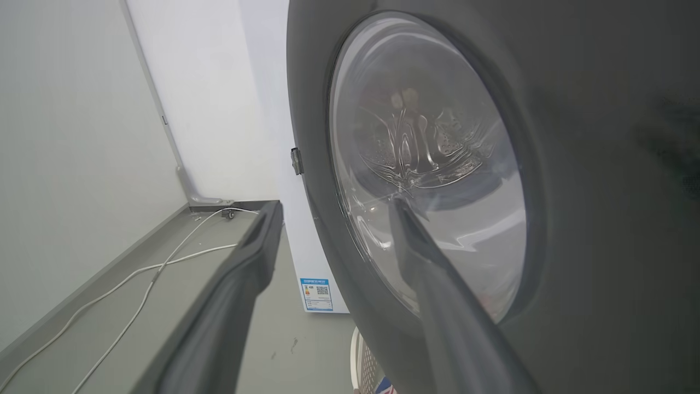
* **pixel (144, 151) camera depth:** 41 inches.
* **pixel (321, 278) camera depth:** 25 inches.
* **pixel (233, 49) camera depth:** 38 inches.
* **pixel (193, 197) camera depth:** 50 inches.
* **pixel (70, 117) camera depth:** 30 inches.
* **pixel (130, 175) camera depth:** 38 inches.
